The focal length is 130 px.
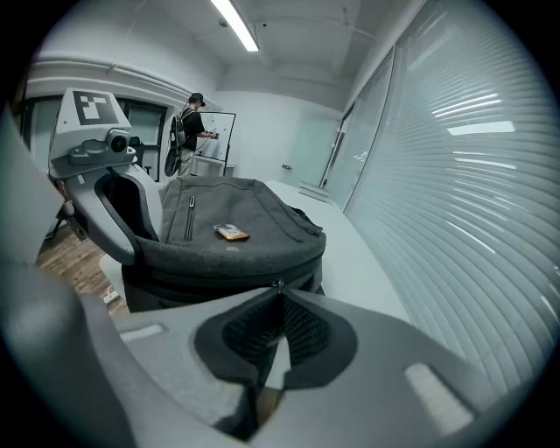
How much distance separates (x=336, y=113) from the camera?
211.5cm

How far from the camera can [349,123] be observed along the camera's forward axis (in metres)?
1.46

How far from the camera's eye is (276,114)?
2351 millimetres

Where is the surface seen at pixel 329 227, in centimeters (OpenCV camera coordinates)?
(20.0, 1.5, 53.9)

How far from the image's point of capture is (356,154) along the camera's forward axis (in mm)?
936

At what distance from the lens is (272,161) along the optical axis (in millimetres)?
2750

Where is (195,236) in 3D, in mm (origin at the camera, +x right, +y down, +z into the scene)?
(-163, 23, 222)

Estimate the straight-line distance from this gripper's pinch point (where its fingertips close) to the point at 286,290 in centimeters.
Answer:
1.2

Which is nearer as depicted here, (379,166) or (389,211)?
(389,211)

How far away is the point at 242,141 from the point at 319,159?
5.885 feet

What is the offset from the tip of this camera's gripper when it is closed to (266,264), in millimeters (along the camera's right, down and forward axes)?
(-8, -14, 17)

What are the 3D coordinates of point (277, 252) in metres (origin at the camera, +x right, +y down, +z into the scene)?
(-0.004, 0.029, 0.132)

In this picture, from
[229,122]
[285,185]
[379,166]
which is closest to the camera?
[379,166]

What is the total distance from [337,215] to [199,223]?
731 mm

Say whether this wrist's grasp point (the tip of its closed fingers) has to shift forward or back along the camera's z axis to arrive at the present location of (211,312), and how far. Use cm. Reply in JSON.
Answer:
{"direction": "back", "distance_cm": 4.6}

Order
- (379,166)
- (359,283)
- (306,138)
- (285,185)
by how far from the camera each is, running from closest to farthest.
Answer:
(359,283) < (379,166) < (285,185) < (306,138)

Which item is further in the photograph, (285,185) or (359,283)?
(285,185)

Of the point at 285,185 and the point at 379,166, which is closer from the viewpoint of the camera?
the point at 379,166

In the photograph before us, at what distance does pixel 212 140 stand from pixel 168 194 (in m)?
2.71

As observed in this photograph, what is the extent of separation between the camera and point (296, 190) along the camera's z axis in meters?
1.06

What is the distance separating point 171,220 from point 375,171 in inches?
34.64

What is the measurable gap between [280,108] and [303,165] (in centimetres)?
136.9

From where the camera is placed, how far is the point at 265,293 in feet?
0.32

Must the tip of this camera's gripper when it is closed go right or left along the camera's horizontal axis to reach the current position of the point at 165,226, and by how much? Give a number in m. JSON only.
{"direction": "left", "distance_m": 0.217}

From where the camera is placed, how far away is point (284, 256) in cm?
13.2

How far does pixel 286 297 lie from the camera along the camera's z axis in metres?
0.09

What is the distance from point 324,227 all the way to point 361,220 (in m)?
0.28
